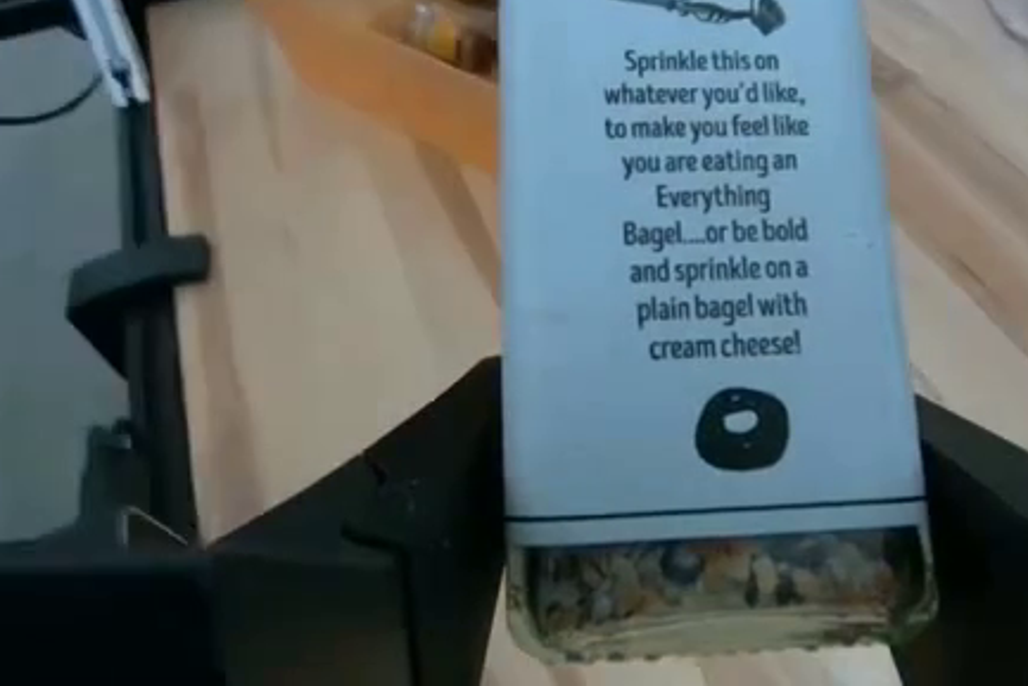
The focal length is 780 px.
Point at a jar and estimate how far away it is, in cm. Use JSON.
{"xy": [718, 535], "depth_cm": 7.3}
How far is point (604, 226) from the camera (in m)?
0.079
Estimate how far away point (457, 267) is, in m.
0.358
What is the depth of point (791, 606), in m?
0.073
